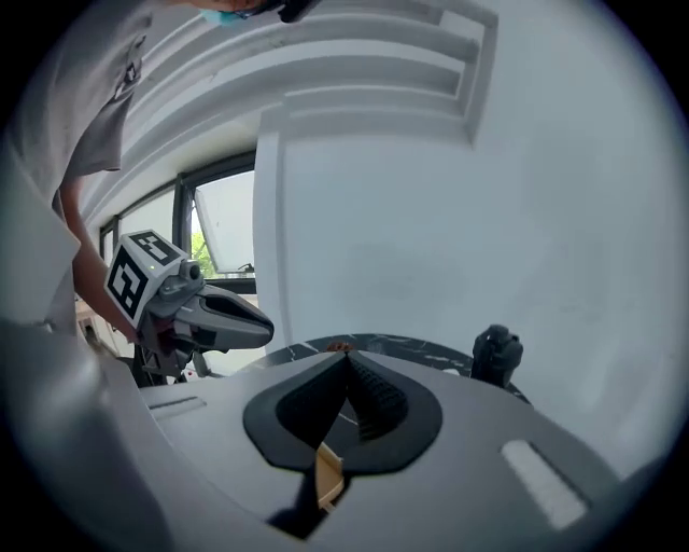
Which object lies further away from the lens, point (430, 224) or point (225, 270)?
Farther: point (225, 270)
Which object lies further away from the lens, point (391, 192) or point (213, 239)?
It's point (213, 239).
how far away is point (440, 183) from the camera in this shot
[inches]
Around 23.7 inches.
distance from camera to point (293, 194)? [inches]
That's 24.6 inches.
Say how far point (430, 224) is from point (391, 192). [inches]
It comes to 8.3 inches.
